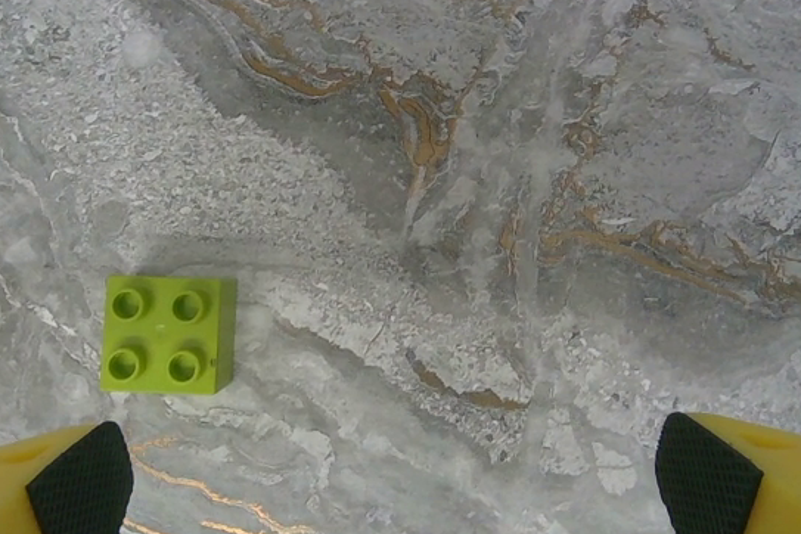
What's the distance between the gripper's fingertips and the loose lego brick (centimeters)? Just the number. Answer: 8.6
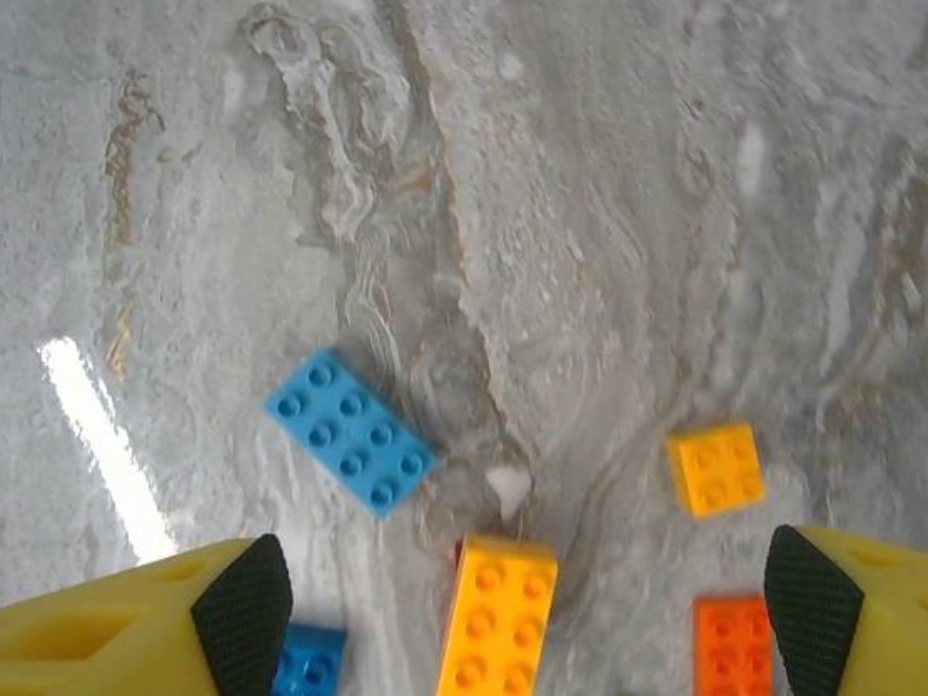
What's the distance between the gripper's fingertips and the long blue brick @ (351, 431) (centimeters)? Just the number. Answer: 16.9
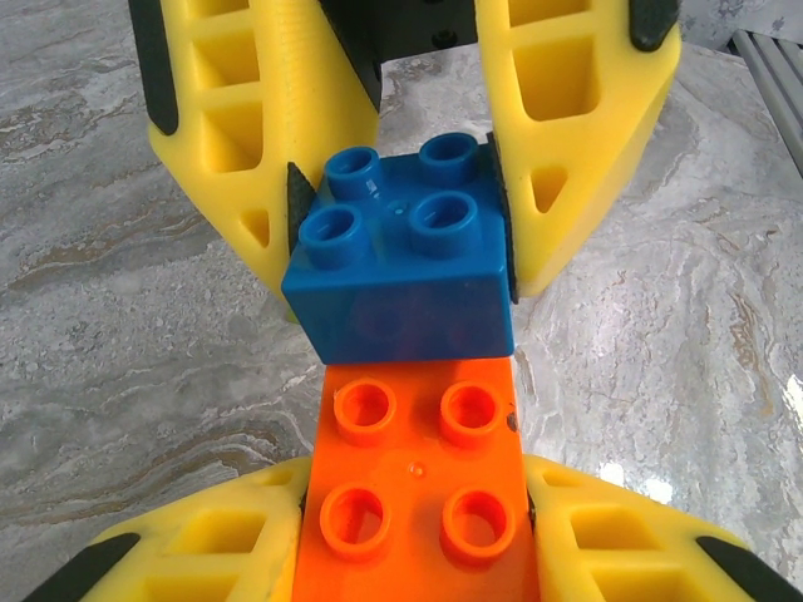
What's the distance between the gripper's fingertips and the orange brick @ (414, 477) (centimeters)? Just the number. Answer: 2.4
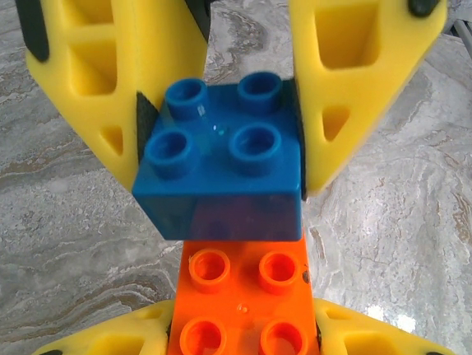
What's the distance between the gripper's fingertips and the blue brick @ (221, 164) (centimeters)? Just the number. Answer: 5.3
